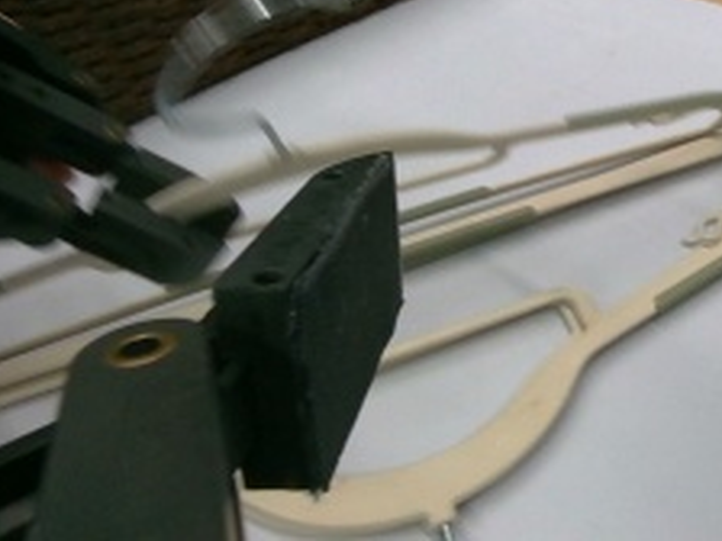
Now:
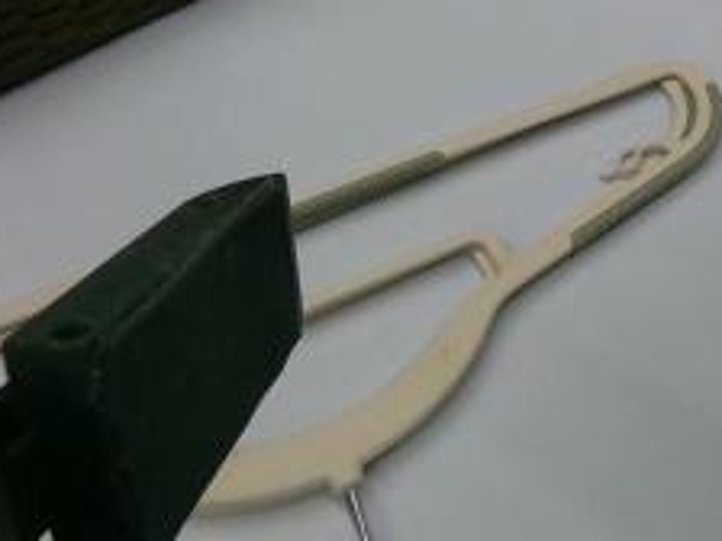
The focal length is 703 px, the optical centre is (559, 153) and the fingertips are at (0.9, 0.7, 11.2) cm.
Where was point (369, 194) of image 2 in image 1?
[462, 243]
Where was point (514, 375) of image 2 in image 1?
[597, 431]
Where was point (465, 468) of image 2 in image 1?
[551, 517]
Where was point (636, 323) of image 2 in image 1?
[715, 391]
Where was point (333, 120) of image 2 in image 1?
[431, 168]
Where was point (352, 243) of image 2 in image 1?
[446, 289]
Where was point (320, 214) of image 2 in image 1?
[417, 259]
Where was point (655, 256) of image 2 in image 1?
out of view
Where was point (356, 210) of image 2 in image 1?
[449, 258]
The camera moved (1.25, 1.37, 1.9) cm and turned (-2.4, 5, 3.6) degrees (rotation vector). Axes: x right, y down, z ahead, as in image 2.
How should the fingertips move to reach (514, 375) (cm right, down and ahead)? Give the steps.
Match in image 1: (597, 431)
Lens distortion: small
Without the rotation = (597, 431) rotated by (2.4, -5, -3.6) degrees = (552, 396)
Disparity in x = 552 − 514 = 38 px
Pixels from centre = 552 − 559 = -7 px
Depth = (focal length × move right − pixels from centre × move ahead) / disparity = (703 × 1.25 − (-7) × 1.9) / 38 = (878.75 − (-13.3)) / 38 = 892.05 / 38 = 23.5 cm
Right of the camera = (x − centre x) × depth / focal length = (514 − 559) × 23.5 / 703 = -1.5 cm
Down from the camera = (y − centre y) × depth / focal length = (375 − 153) × 23.5 / 703 = 7.4 cm
Offset = (right, down, depth) − fingertips = (-1.5, 7.4, 23.5) − (0.9, 0.7, 11.2) = (-2.4, 6.7, 12.3) cm
Would closing now pinch that exact spot? no
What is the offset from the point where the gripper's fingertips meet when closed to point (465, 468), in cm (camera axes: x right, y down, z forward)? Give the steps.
Match in image 1: (551, 517)
Lens distortion: small
Without the rotation = (551, 517) rotated by (2.4, -5, -3.6) degrees = (512, 483)
Disparity in x = 512 − 465 = 47 px
Pixels from centre = 512 − 559 = -47 px
Depth = (focal length × move right − pixels from centre × move ahead) / disparity = (703 × 1.25 − (-47) × 1.9) / 47 = (878.75 − (-89.3)) / 47 = 968.05 / 47 = 20.6 cm
Right of the camera = (x − centre x) × depth / focal length = (465 − 559) × 20.6 / 703 = -2.8 cm
Down from the camera = (y − centre y) × depth / focal length = (468 − 153) × 20.6 / 703 = 9.2 cm
Offset = (right, down, depth) − fingertips = (-2.8, 9.2, 20.6) − (0.9, 0.7, 11.2) = (-3.7, 8.5, 9.4) cm
Would closing now pinch that exact spot? no
